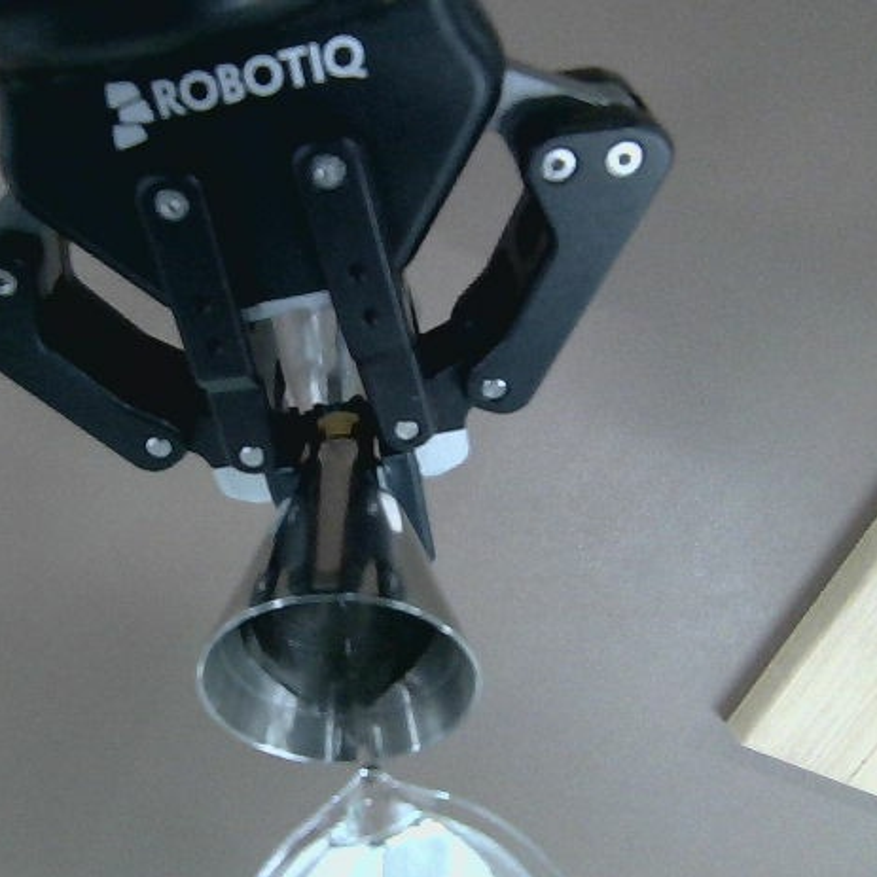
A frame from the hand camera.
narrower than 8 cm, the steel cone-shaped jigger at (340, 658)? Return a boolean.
true
